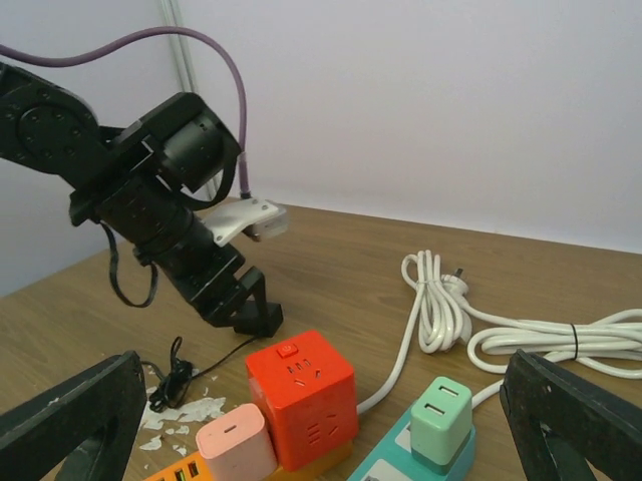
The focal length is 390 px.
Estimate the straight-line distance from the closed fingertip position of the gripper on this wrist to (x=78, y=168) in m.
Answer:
0.262

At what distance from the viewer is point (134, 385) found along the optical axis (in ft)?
0.300

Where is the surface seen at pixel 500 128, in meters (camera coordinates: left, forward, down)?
(-0.253, 0.556, -0.162)

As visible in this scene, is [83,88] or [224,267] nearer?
[224,267]

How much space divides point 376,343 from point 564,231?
1.157ft

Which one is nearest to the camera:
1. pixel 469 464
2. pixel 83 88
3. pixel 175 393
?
pixel 469 464

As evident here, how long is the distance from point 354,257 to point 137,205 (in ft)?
1.133

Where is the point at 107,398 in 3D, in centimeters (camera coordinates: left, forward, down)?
(4.4, 8.0, 3.2)

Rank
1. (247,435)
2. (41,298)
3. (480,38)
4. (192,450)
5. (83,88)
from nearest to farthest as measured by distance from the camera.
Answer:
1. (247,435)
2. (192,450)
3. (480,38)
4. (41,298)
5. (83,88)

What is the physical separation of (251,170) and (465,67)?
19.66 inches

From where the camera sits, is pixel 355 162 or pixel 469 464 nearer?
pixel 469 464

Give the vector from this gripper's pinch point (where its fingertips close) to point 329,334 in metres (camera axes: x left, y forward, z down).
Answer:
(-0.007, 0.337, 0.068)

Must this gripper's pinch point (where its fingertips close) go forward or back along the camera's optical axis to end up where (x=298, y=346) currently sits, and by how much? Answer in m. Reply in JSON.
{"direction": "forward", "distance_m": 0.191}

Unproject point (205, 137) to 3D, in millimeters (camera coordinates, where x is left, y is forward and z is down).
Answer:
(93, 311, -83)

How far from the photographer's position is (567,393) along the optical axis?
0.071m

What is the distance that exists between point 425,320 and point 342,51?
1.522ft

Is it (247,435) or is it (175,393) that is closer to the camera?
(247,435)

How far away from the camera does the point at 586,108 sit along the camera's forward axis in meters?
0.489

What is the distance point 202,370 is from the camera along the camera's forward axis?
0.406 m

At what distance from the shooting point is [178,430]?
0.341 metres

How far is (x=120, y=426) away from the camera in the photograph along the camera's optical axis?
85 millimetres

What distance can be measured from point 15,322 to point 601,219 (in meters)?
0.818

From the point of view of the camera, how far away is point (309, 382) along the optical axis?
0.253m

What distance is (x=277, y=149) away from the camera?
2.657 feet

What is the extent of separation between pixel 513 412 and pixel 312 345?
0.205 meters

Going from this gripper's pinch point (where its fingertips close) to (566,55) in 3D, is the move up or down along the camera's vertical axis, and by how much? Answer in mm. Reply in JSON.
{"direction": "up", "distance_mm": 263}

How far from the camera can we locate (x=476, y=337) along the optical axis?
36.2 cm
